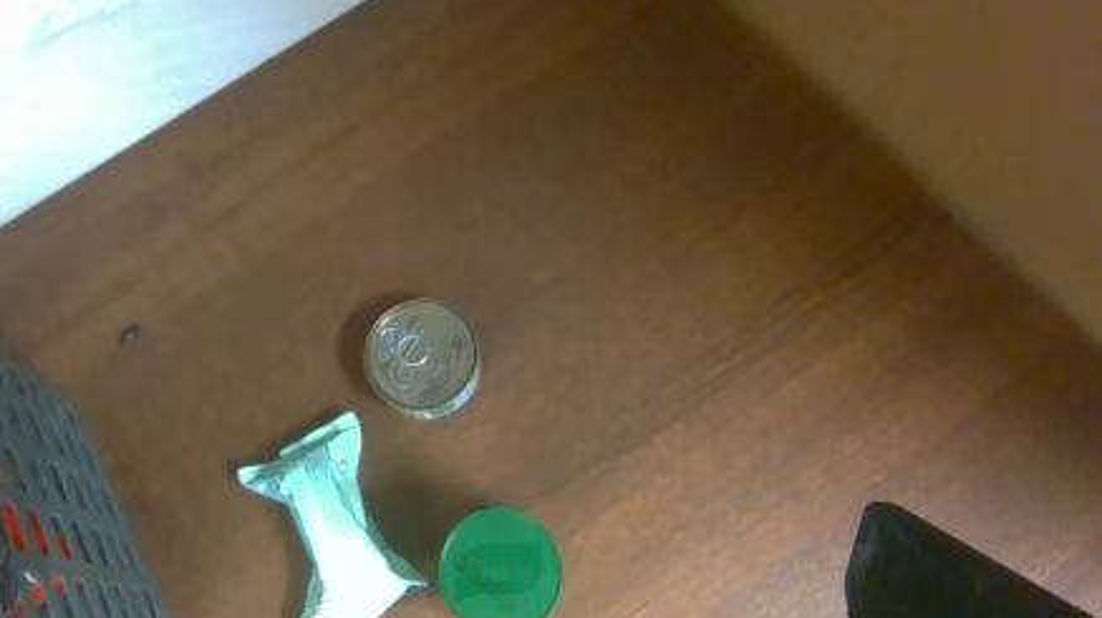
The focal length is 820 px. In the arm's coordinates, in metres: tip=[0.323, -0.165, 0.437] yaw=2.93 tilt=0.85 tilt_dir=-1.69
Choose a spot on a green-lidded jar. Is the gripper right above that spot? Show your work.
Green-lidded jar: at (503, 558)
Spot straight below the gripper: (515, 590)
Offset right in the picture ≈ -0.006 m
Offset up in the picture ≈ 0.016 m
Picture right, in the arm's axes = (cos(yaw), sin(yaw)) = (cos(2.93), sin(2.93)) = (-0.978, 0.210)
Picture up, in the arm's axes = (-sin(yaw), cos(yaw)) = (-0.210, -0.978)
Move = offset right × picture right + offset up × picture up = -0.006 × (-0.978, 0.210) + 0.016 × (-0.210, -0.978) = (0.003, -0.017) m
Goal = tip + move = (0.323, -0.165) + (0.003, -0.017) = (0.326, -0.182) m
Distance to move = √(0.003² + (-0.017)²) = 0.017 m
Lined up (within 0.02 m)? 0.017 < 0.02, so yes
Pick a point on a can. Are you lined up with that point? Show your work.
Can: at (424, 351)
Spot straight below the gripper: (515, 590)
Offset right in the picture ≈ -0.056 m
Offset up in the picture ≈ 0.146 m
Picture right, in the arm's axes = (cos(yaw), sin(yaw)) = (cos(2.93), sin(2.93)) = (-0.978, 0.210)
Picture up, in the arm's axes = (-sin(yaw), cos(yaw)) = (-0.210, -0.978)
Move = offset right × picture right + offset up × picture up = -0.056 × (-0.978, 0.210) + 0.146 × (-0.210, -0.978) = (0.024, -0.155) m
Goal = tip + move = (0.323, -0.165) + (0.024, -0.155) = (0.347, -0.320) m
Distance to move = √(0.024² + (-0.155)²) = 0.157 m
Lined up (within 0.02 m)? 0.157 ≥ 0.02, so no
